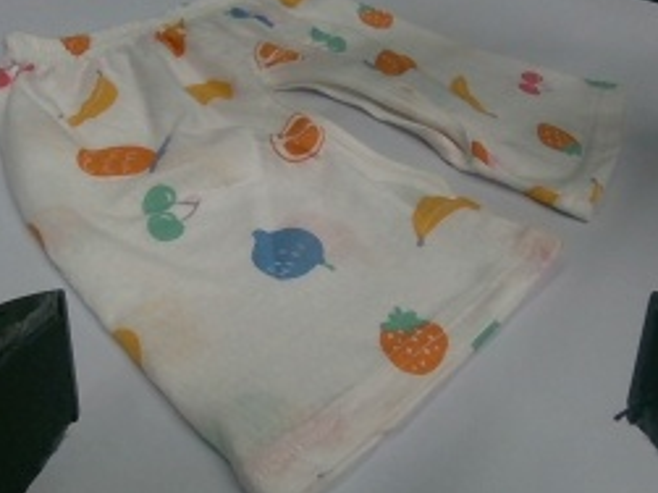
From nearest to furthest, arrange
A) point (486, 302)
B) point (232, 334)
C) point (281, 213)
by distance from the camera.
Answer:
1. point (232, 334)
2. point (486, 302)
3. point (281, 213)

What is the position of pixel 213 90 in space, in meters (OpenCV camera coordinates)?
(-0.059, -0.080, 0.291)

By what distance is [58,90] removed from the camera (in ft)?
0.915

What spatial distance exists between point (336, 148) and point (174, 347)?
127 mm

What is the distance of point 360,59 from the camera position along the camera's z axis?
13.99 inches

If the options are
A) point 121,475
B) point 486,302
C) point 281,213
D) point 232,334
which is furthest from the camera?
point 281,213

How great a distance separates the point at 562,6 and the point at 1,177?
17.64 inches

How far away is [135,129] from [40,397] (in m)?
0.212

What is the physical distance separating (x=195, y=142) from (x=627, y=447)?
0.662ft

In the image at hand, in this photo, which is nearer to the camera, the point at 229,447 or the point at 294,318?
the point at 229,447

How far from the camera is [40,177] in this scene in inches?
8.88

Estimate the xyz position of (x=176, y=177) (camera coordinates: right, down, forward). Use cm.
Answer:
(-6.5, -2.9, 23.8)

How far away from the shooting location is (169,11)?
369 millimetres

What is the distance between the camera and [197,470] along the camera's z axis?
148mm

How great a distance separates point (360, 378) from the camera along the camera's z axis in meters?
0.177

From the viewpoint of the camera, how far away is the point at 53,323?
0.075m

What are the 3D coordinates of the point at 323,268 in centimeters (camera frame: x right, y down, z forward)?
(-0.2, 0.8, 21.2)

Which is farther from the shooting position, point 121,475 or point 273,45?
point 273,45

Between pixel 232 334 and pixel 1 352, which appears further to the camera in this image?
pixel 232 334

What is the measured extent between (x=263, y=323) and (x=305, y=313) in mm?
15

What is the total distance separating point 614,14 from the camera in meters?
0.485

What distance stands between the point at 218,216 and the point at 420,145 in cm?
11.7

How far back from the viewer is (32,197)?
0.711 ft
